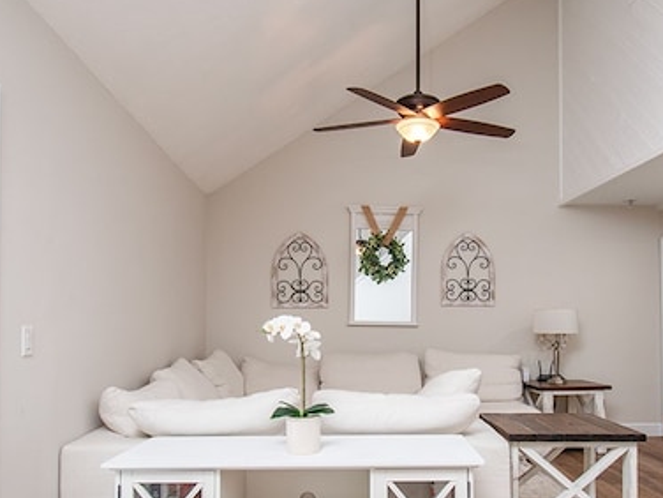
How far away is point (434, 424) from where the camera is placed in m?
2.28

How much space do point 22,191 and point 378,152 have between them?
370 cm

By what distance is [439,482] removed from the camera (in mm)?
1894

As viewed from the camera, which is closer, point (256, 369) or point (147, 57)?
point (147, 57)

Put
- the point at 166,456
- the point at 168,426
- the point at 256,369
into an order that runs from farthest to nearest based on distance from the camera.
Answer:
1. the point at 256,369
2. the point at 168,426
3. the point at 166,456

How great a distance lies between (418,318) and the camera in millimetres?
5179

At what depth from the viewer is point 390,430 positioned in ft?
7.53

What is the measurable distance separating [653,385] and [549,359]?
1.09m

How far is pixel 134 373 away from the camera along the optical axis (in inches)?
127

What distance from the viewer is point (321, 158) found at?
5441 millimetres

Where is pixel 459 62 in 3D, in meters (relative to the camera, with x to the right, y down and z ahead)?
(1.29, -1.81, 5.53)

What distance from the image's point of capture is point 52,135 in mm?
2466

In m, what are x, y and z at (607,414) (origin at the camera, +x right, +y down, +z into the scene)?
(2.73, 1.63, 5.00)

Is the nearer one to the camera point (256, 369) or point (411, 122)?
point (411, 122)

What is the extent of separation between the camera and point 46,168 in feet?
7.87

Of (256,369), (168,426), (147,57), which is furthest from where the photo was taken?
(256,369)

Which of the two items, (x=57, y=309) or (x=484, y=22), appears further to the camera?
(x=484, y=22)

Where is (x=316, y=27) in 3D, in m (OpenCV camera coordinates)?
(-0.08, -1.41, 3.72)

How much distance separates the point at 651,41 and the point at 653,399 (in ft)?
10.9

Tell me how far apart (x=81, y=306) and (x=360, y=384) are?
8.62 ft

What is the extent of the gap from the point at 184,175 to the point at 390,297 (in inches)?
84.7

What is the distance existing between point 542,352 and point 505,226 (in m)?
1.29

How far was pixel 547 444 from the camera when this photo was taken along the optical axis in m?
2.47
